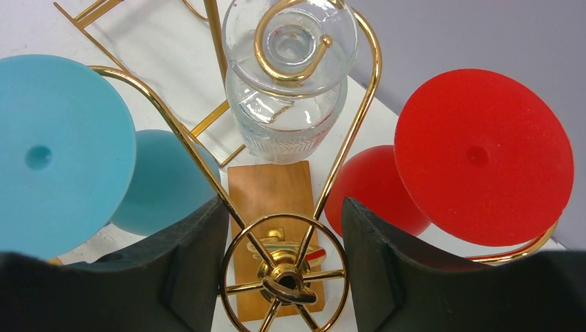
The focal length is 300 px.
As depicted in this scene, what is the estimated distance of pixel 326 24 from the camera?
12.1cm

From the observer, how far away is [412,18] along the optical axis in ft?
1.556

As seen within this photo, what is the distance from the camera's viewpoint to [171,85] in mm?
470

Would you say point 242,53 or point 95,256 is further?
point 95,256

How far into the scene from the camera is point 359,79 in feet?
1.636

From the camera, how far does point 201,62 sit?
18.94 inches

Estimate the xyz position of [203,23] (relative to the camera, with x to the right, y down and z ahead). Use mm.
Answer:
(-145, -236, 494)

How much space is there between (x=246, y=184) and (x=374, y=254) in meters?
0.358

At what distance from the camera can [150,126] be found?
1.495 feet

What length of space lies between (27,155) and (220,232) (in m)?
0.074

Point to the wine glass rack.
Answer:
(285, 285)

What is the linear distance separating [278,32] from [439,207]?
9.4 cm

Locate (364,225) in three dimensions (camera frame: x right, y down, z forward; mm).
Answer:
(26, 21, 104)

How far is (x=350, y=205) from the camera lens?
12.8 centimetres

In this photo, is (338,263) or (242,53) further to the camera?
(338,263)

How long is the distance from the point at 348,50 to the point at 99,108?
0.099 m

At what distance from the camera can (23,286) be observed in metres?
0.036

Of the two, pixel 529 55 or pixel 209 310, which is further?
pixel 529 55
